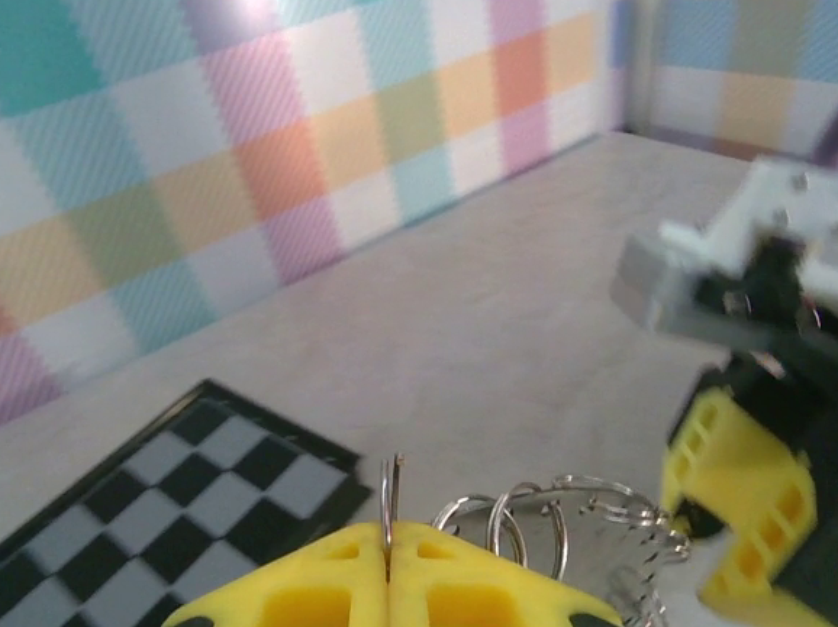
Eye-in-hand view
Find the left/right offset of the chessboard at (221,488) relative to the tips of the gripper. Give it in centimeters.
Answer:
I need to move sideways to line up with the chessboard at (221,488), and the move is 11.4 centimeters to the left.
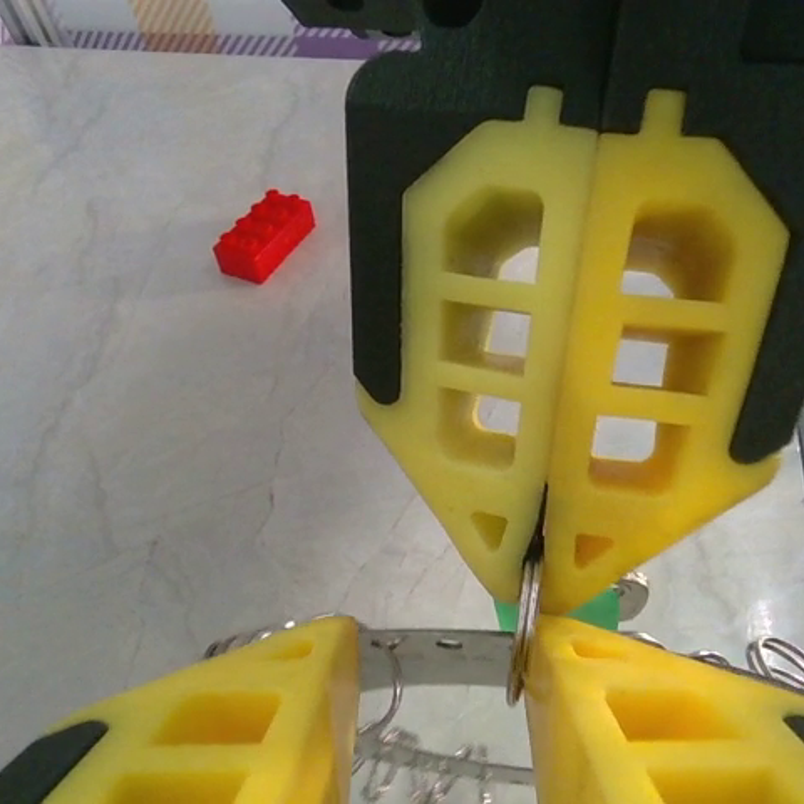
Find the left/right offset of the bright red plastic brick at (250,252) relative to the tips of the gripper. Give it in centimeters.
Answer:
I need to move sideways to line up with the bright red plastic brick at (250,252), and the move is 10.9 centimeters to the left.
